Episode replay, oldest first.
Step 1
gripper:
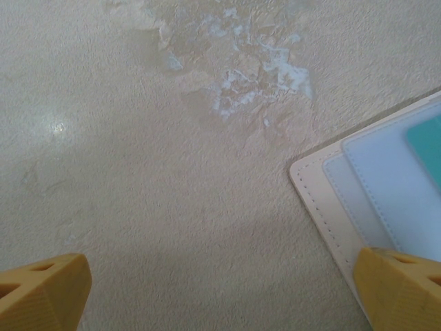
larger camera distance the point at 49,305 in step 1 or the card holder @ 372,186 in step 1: card holder @ 372,186 in step 1
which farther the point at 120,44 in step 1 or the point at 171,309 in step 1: point at 120,44 in step 1
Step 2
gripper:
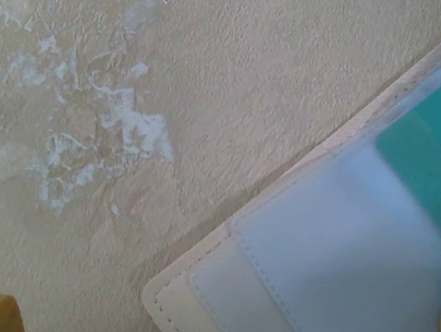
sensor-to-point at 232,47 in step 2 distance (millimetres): 117
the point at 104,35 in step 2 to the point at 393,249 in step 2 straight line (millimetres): 99
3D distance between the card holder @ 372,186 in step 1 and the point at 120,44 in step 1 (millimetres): 127
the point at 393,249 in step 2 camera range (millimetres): 101
